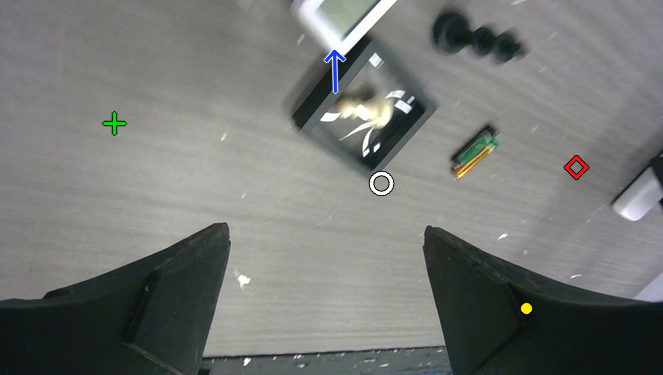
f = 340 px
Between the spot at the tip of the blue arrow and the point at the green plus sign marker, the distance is 5 inches.
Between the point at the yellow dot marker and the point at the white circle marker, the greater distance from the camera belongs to the point at the white circle marker.
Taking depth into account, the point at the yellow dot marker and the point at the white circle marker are 8 inches apart.
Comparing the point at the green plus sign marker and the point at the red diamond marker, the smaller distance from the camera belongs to the point at the green plus sign marker.
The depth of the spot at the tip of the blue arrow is 7 inches.
